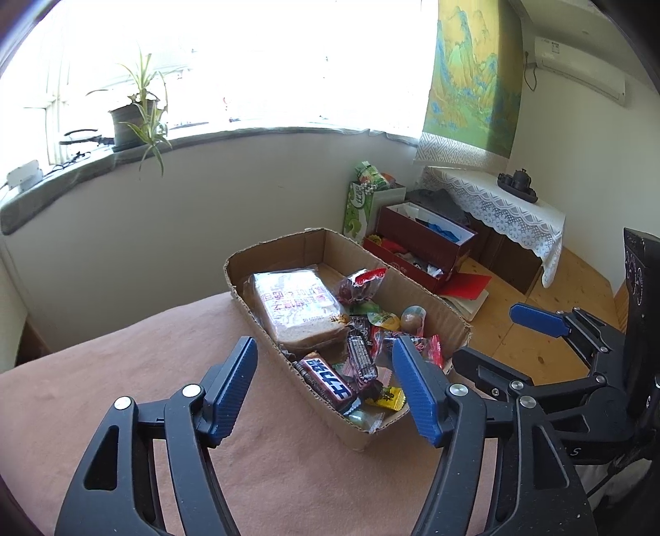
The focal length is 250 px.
depth reading for the spot at pixel column 291, row 347	23.9 cm
depth reading for the spot at pixel column 449, row 324	25.6 cm
depth reading for the spot at pixel column 338, row 57	120.7 cm
